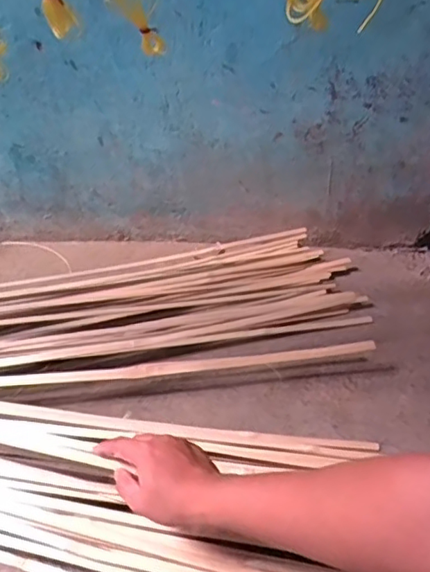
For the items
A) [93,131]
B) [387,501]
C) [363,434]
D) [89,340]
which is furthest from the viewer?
[93,131]

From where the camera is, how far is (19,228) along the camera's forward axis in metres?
1.119

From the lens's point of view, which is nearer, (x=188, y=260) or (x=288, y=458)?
(x=288, y=458)

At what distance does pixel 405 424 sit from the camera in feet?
2.492

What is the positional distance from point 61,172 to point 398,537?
2.729ft

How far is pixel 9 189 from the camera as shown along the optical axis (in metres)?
1.055

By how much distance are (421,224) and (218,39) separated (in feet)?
1.544

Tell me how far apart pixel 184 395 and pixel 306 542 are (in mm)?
397

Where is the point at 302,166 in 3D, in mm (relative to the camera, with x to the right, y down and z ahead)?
(147, -201, 923)

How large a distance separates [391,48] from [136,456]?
0.625m

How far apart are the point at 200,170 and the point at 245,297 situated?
0.236m

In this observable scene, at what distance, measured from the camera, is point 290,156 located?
0.912 metres

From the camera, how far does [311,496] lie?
0.460 m

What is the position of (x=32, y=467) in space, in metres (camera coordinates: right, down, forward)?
(-0.232, 0.231, 0.732)

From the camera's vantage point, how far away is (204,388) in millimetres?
844

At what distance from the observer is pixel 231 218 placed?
3.362 ft

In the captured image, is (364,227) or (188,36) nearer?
(188,36)

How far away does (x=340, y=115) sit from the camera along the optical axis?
84.9cm

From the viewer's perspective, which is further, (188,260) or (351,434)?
(188,260)

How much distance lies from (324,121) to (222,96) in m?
0.165

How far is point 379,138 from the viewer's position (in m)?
0.873

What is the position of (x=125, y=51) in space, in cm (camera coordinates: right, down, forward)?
(-13.4, -35.1, 82.9)

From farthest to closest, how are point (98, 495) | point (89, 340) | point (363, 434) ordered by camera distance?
point (89, 340), point (363, 434), point (98, 495)
